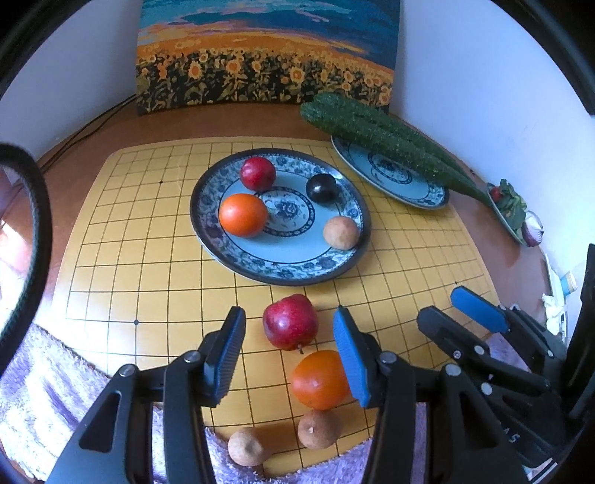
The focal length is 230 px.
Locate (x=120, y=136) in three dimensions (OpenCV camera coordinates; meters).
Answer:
(-0.243, -0.171, 0.231)

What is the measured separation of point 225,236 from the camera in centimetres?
16.2

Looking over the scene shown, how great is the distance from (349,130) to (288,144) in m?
0.08

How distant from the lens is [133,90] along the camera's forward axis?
27.0cm

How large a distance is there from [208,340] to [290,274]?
7.5 cm

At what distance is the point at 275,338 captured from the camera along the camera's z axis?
11.7 cm

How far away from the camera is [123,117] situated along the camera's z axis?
0.26 meters

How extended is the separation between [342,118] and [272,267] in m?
0.19

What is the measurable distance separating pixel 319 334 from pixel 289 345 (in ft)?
0.10

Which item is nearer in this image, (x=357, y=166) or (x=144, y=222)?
(x=144, y=222)

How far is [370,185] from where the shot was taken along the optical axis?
0.785ft

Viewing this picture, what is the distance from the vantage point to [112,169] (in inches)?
7.46

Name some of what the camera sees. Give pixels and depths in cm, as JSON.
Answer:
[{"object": "blue patterned plate", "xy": [282, 267], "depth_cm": 15.7}, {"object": "dark plum", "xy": [322, 188], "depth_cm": 18.2}, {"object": "red apple", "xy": [290, 321], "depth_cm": 11.5}, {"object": "red fruit", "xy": [257, 174], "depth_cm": 17.3}, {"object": "brown fruit", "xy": [341, 232], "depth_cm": 15.7}, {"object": "yellow grid mat", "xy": [149, 261], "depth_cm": 14.6}]

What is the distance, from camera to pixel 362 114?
0.25 metres

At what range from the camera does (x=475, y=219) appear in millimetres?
268

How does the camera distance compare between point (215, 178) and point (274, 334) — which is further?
point (215, 178)

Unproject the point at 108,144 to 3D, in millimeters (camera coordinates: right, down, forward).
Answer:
(-255, -155, 219)
